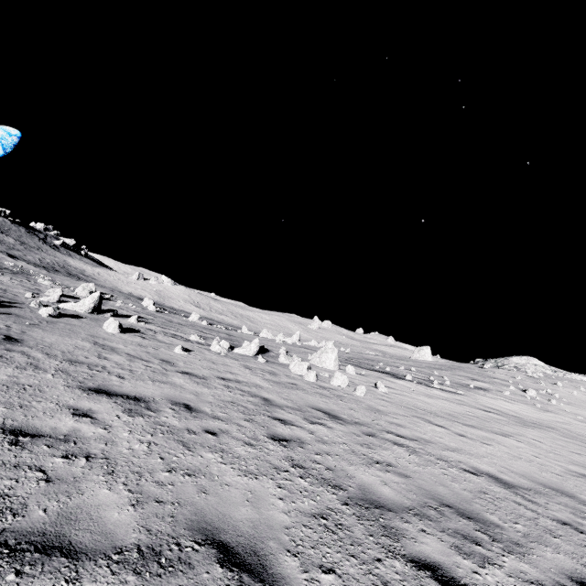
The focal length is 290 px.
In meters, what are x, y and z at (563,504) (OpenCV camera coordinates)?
(5.83, 4.57, 6.31)

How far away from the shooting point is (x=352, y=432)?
24.5ft

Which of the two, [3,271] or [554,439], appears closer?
[554,439]

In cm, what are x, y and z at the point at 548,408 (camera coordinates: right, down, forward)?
(1659, 754, 1906)

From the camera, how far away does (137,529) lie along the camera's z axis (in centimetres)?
302

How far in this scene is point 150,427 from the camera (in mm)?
5219

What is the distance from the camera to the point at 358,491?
484cm

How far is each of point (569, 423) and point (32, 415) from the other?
23489 mm

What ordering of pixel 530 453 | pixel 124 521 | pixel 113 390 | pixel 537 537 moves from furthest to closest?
pixel 530 453, pixel 113 390, pixel 537 537, pixel 124 521

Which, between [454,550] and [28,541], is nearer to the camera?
[28,541]

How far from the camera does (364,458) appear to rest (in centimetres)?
618

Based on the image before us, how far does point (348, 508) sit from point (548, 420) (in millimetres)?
17827

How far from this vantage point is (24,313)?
12.1 metres

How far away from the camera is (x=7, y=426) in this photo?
417 cm

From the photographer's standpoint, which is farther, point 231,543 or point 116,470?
point 116,470

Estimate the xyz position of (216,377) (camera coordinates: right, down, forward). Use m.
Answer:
(-2.50, 2.77, 9.59)

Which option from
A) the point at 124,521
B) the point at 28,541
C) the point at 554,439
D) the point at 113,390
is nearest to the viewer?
the point at 28,541

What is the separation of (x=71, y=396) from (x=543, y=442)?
50.7ft

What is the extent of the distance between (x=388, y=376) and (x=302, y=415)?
37.5ft

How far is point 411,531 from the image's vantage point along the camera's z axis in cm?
414

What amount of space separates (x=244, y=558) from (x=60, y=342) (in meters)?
9.20

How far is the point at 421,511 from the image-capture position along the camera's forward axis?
15.5ft

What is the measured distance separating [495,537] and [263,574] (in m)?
3.92
